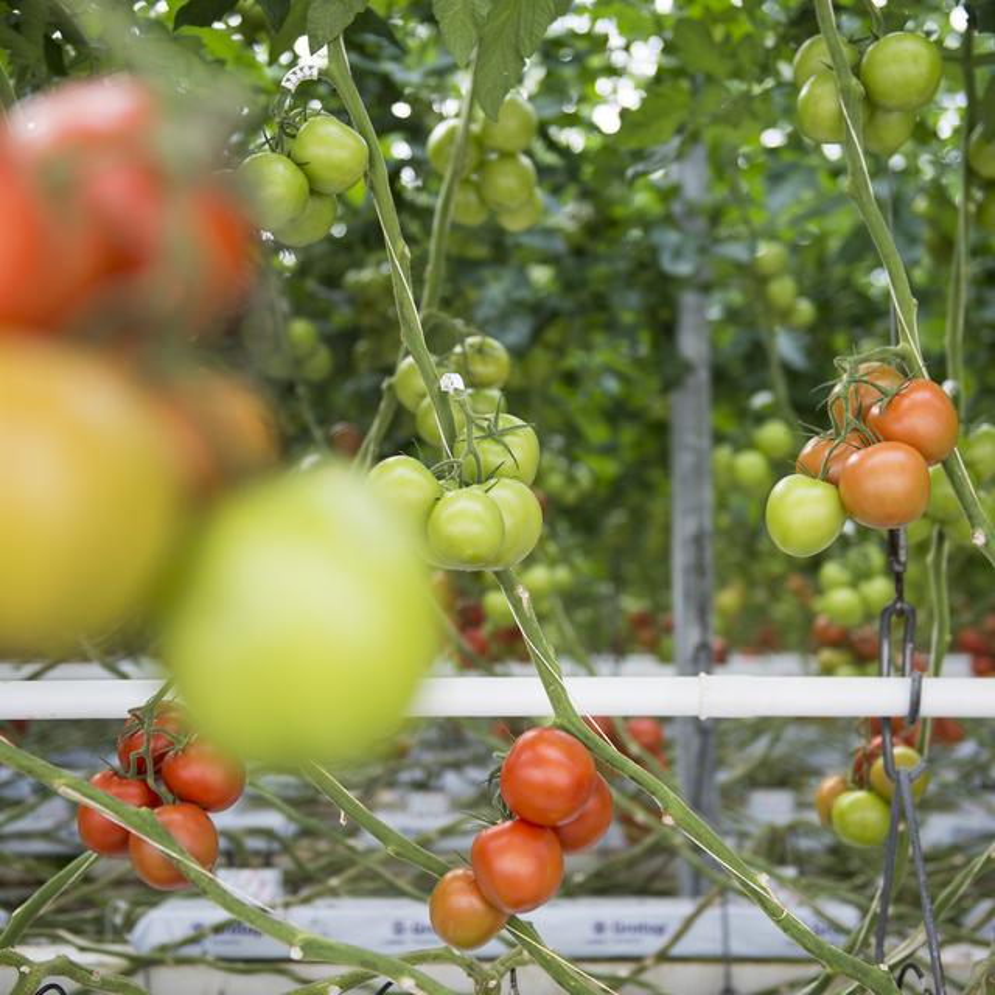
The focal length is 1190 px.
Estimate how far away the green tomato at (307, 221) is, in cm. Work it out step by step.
Opposite edges: (334, 197), (289, 248)
True size ≈ 4.6 cm
Size in the image = √((334 − 289)² + (248 − 197)²) = 68 px
Depth = focal length × true size ÷ size in the image = 1190 × 4.6 ÷ 68 = 80.5 cm
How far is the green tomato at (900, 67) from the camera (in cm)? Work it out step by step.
Opposite edges: (859, 71), (942, 71)
True size ≈ 6.5 cm
Size in the image = 942 − 859 = 83 px
Depth = focal length × true size ÷ size in the image = 1190 × 6.5 ÷ 83 = 93.2 cm
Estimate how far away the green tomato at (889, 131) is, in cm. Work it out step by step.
Opposite edges: (863, 130), (913, 130)
True size ≈ 4.1 cm
Size in the image = 913 − 863 = 50 px
Depth = focal length × true size ÷ size in the image = 1190 × 4.1 ÷ 50 = 97.6 cm
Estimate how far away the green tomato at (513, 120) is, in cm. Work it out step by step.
Opposite edges: (511, 94), (510, 152)
True size ≈ 5.8 cm
Size in the image = √((511 − 510)² + (152 − 94)²) = 58 px
Depth = focal length × true size ÷ size in the image = 1190 × 5.8 ÷ 58 = 119.0 cm
